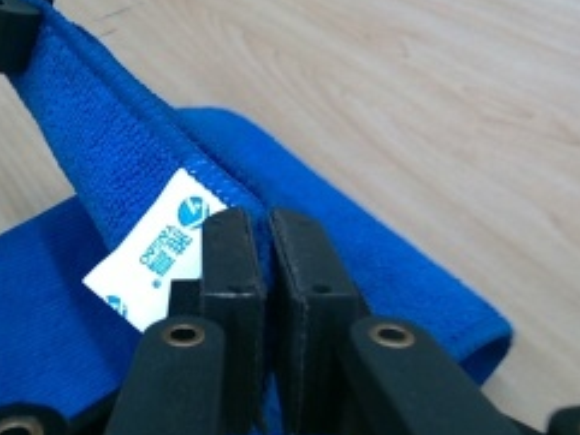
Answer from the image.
I'd like the distance from the camera to the surface at 403,56. I need it in mm. Answer: 307 millimeters, roughly.
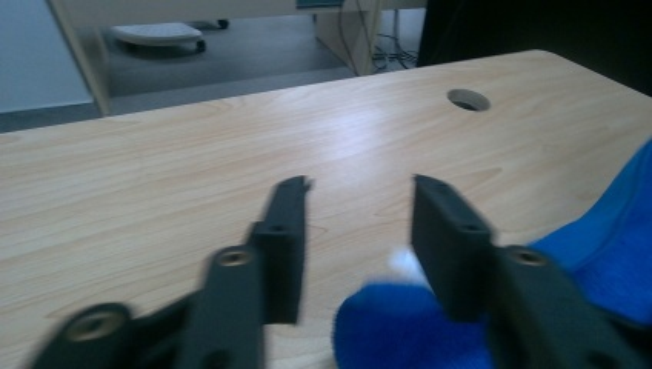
I'd like the distance from the camera to the surface at 603,88. I need it in mm. Answer: 432 millimeters, roughly.
